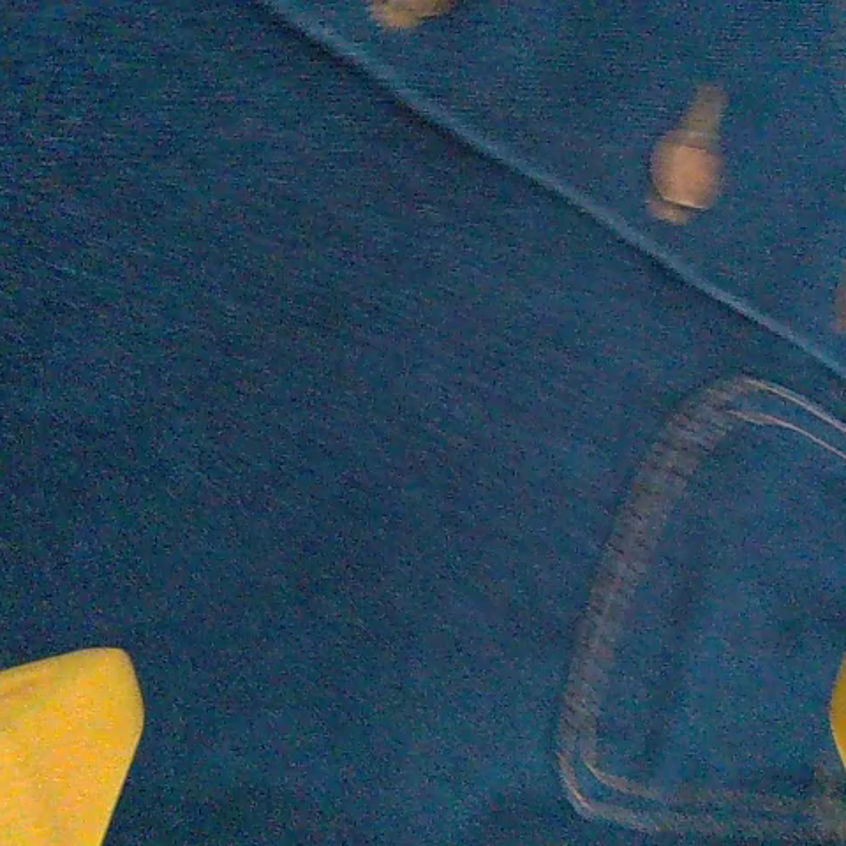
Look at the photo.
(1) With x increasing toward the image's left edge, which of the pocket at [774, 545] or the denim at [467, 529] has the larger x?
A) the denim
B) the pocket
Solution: A
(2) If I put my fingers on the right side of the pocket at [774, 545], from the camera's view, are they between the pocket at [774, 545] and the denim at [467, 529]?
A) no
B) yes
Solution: A
